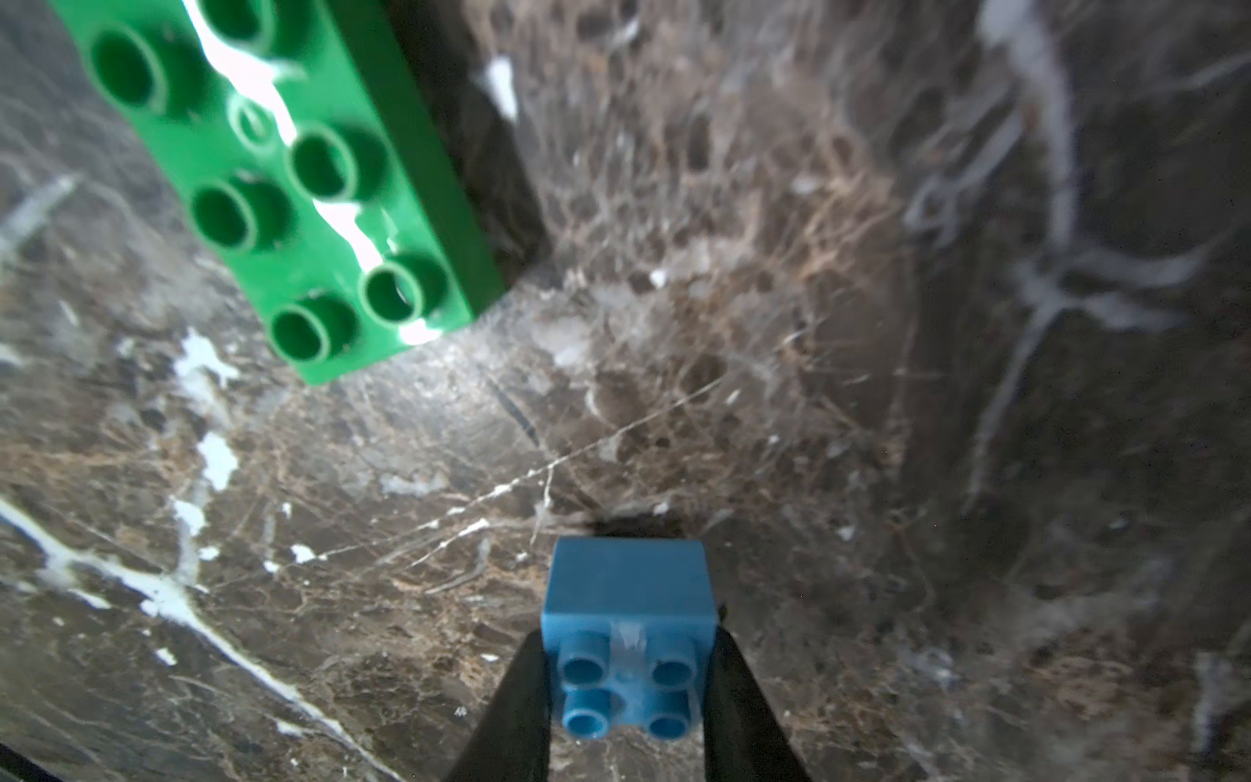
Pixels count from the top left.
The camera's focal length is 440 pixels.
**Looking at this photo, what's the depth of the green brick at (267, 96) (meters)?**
Maybe 0.056 m.

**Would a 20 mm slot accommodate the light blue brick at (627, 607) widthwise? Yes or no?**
No.

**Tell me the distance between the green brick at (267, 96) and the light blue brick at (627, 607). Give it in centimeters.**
Best guess: 9.0 cm.

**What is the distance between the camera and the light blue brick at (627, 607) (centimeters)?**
I'd say 8.2 cm.

